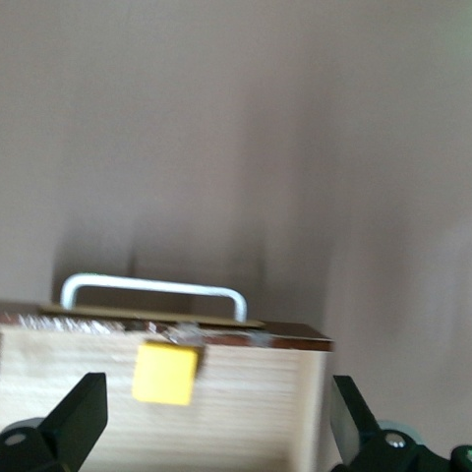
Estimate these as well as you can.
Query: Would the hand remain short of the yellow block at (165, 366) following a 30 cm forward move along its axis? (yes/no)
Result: No.
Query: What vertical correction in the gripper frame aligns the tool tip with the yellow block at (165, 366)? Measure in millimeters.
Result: 66 mm down.
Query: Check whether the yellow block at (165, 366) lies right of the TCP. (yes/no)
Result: No.
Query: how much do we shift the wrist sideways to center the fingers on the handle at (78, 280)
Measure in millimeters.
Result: 185 mm to the left.
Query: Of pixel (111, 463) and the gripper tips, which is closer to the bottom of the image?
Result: Pixel (111, 463).
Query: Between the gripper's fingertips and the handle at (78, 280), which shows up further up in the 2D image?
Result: The handle at (78, 280).
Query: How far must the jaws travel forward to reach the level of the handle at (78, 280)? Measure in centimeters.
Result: Roughly 28.1 cm.
